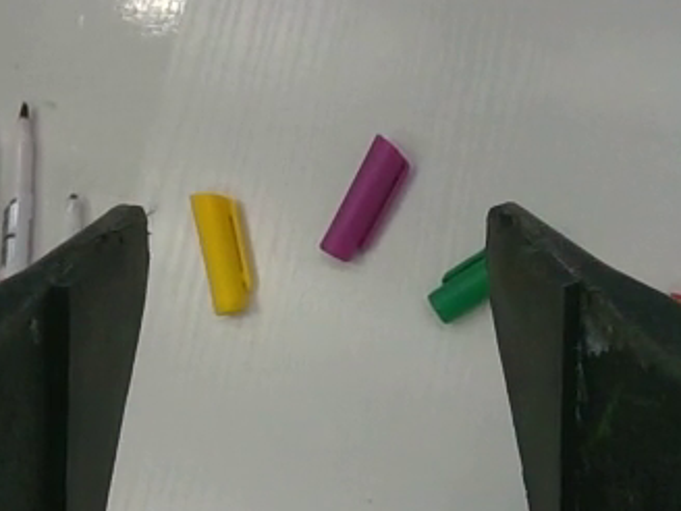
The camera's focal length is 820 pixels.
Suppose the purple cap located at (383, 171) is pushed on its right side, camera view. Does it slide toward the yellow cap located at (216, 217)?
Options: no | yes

yes

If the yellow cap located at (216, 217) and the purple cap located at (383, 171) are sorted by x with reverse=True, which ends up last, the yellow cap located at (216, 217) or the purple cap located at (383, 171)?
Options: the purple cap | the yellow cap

the yellow cap

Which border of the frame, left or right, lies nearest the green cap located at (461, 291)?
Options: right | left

right

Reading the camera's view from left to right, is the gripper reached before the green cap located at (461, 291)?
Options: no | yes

yes

